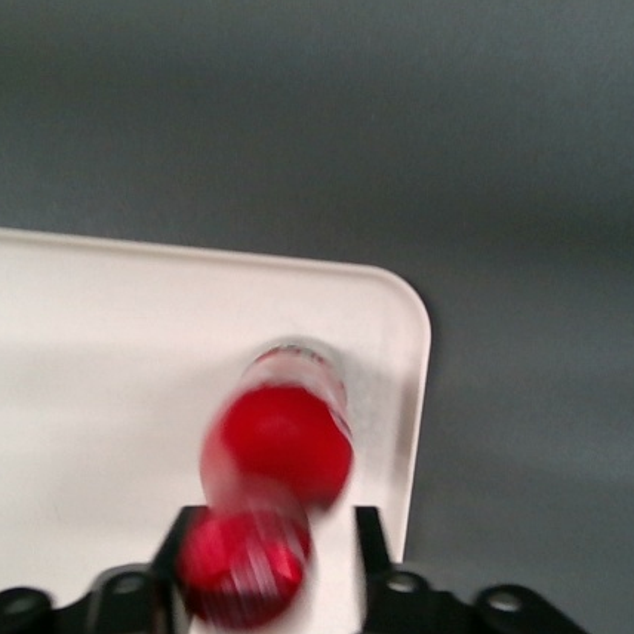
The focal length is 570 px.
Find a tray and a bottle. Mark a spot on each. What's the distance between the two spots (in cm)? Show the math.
Tray: pixel (28, 381), depth ≈ 30.6 cm
Bottle: pixel (276, 462), depth ≈ 16.3 cm
Gap in the image plane ≈ 14.1 cm
Depth gap = 30.6 − 16.3 = 14.3 cm
Total distance = √(gap in the image plane² + depth gap²) = √(14.1² + 14.3²) = 20.1 cm
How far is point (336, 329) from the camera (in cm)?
29.7
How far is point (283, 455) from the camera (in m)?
0.17
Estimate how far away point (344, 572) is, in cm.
30.6
